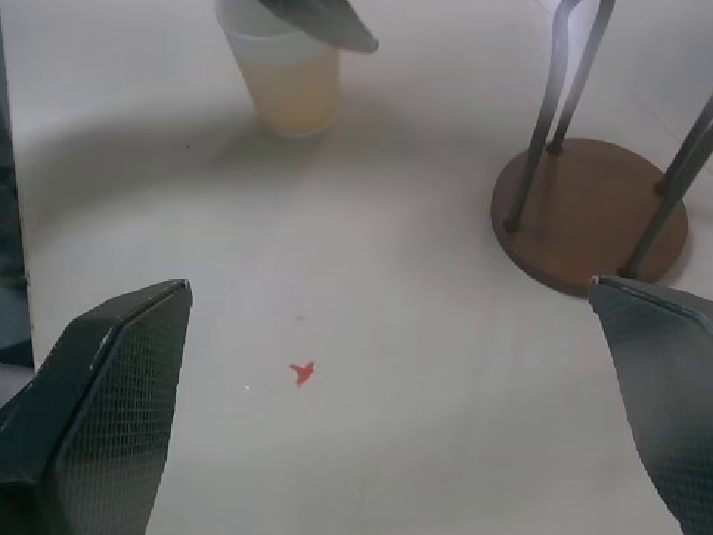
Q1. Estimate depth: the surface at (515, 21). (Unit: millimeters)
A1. 421 millimeters

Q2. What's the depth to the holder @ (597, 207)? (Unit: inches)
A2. 13.0 inches

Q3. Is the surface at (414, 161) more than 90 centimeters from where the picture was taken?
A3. no

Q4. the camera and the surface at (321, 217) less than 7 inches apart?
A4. no

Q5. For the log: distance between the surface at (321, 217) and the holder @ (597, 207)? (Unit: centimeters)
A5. 15.7 centimeters

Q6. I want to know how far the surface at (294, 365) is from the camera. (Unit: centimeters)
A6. 29.7 centimeters

